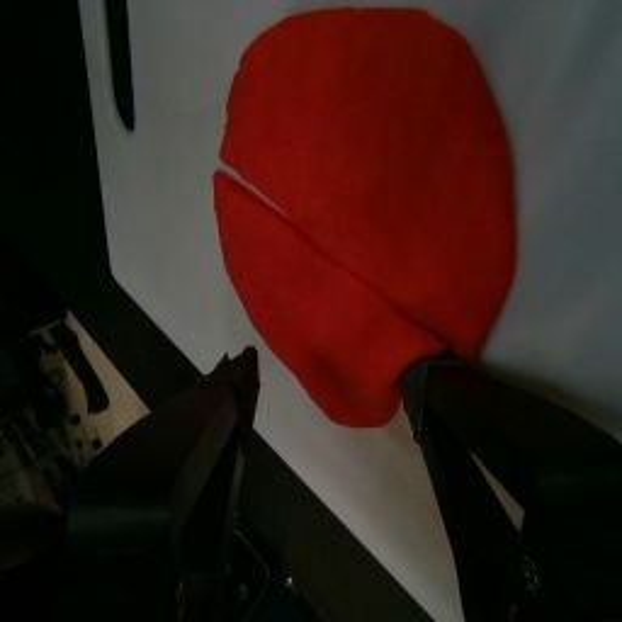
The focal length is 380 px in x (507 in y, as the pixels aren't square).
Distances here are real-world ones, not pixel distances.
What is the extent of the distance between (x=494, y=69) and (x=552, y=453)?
0.237 feet

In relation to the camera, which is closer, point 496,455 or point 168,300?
point 496,455

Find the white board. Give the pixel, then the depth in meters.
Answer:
(547, 365), 0.112 meters

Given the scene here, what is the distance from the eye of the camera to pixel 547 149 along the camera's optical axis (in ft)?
0.32

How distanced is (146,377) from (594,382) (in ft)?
0.98

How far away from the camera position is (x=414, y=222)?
0.11 m

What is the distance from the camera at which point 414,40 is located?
10.2 centimetres

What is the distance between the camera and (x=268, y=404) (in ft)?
0.69

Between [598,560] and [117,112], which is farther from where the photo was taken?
[117,112]

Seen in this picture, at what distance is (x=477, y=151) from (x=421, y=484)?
10.3 centimetres

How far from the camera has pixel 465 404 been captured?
0.10 metres

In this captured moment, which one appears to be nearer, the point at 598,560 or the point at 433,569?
the point at 598,560

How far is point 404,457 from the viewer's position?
159 millimetres

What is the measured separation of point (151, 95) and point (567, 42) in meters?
0.18

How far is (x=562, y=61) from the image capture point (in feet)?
0.29

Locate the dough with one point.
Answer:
[368,195]

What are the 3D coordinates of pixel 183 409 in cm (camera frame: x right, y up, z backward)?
(-3.3, -1.9, -9.7)

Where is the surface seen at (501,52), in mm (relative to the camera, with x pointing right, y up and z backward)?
(48, 49, -96)

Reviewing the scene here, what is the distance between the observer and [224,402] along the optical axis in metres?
0.10
